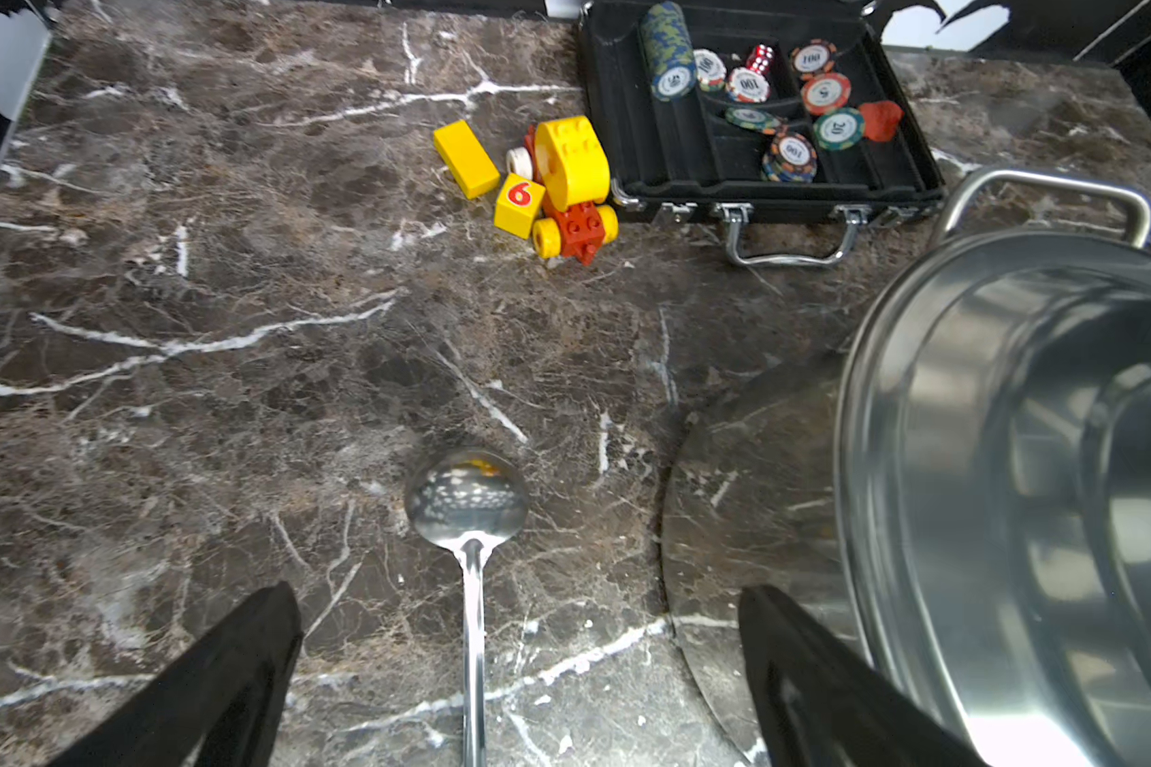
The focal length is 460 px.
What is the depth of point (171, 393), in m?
0.290
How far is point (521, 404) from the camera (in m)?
0.315
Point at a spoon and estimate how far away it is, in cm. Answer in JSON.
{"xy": [465, 499], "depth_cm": 25.5}
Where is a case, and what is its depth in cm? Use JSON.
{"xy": [683, 161], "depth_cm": 39.6}
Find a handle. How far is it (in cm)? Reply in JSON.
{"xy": [474, 552], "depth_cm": 24.2}
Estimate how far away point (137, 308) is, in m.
0.306
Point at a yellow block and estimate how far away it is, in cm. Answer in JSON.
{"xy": [469, 164], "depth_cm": 36.2}
